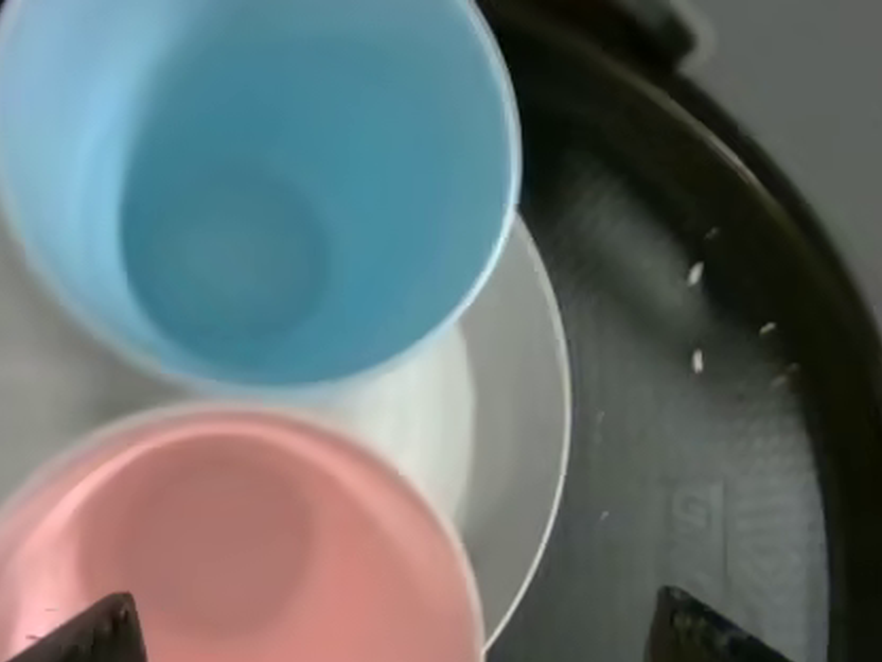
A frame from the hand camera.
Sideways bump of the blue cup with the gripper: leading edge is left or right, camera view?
left
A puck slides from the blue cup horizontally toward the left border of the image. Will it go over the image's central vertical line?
no
